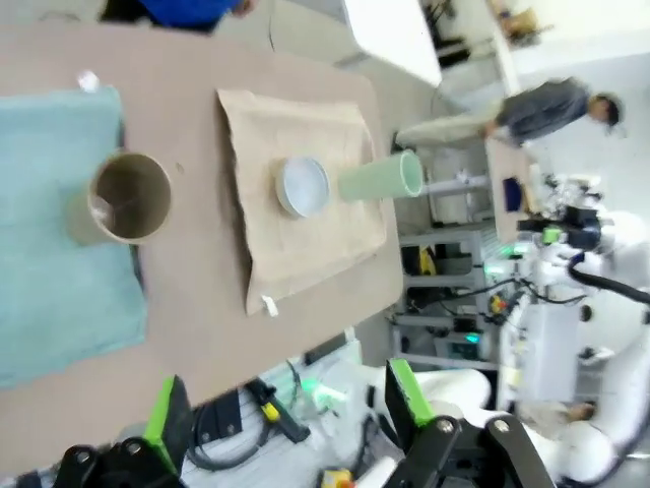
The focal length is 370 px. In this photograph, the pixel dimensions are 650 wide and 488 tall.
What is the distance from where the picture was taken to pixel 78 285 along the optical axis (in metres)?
0.387

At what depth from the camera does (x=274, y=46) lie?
1843mm

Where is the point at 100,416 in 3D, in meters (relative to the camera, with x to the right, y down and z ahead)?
(-0.289, 0.219, 0.396)

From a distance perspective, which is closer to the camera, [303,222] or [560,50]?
[303,222]

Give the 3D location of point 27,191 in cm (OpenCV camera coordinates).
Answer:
(-34.7, -7.2, 34.1)

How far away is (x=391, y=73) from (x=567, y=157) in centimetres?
331.8

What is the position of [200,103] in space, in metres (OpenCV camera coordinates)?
(-0.187, -0.237, 0.537)

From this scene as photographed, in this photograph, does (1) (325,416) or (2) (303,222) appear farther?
(1) (325,416)

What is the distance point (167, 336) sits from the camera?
485mm

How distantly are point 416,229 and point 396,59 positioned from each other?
1.930 m

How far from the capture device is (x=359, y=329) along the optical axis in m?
2.268

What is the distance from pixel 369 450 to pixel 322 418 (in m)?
0.278

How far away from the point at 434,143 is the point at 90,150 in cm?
253.8

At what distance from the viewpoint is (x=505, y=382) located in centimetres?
205.3

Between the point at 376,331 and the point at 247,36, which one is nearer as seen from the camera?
the point at 247,36

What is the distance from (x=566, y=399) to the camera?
1931mm

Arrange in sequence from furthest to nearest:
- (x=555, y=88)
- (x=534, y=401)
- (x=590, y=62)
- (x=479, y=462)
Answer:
1. (x=590, y=62)
2. (x=534, y=401)
3. (x=555, y=88)
4. (x=479, y=462)

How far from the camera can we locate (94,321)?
39.2 centimetres

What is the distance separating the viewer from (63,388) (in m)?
0.365

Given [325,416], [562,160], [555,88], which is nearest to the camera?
[325,416]

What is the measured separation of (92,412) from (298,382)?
54.3 cm

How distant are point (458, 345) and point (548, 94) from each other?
2.222 metres

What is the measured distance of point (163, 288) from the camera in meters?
0.486
